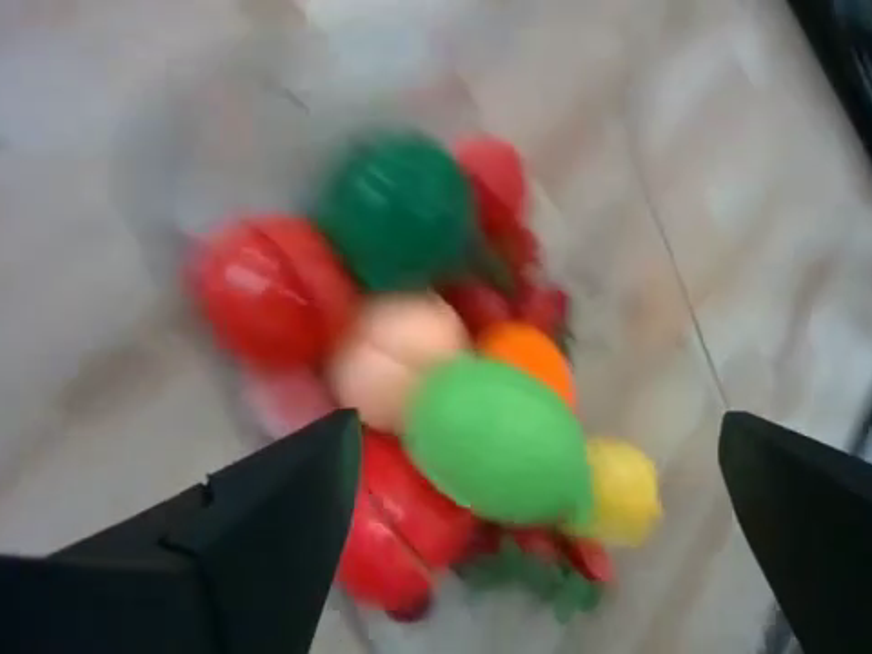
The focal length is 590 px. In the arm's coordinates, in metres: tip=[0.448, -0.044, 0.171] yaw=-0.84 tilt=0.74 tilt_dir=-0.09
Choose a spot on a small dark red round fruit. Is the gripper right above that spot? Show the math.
Small dark red round fruit: at (273, 289)
Going straight down, the gripper lands at: (301, 422)
Gap right in the picture: about -0.026 m
Gap up in the picture: about 0.043 m
Picture right, in the arm's axes = (cos(yaw), sin(yaw)) = (cos(-0.84), sin(-0.84)) = (0.667, -0.745)
Picture up, in the arm's axes = (-sin(yaw), cos(yaw)) = (0.745, 0.667)
Move = gap right * picture right + gap up * picture up = -0.026 * (0.667, -0.745) + 0.043 * (0.745, 0.667) = (0.015, 0.048) m
Goal = tip + move = (0.448, -0.044) + (0.015, 0.048) = (0.463, 0.004) m
Length of the move = sqrt(0.015^2 + 0.048^2) = 0.050 m
Lined up (within 0.02 m)? 0.050 >= 0.02, so no
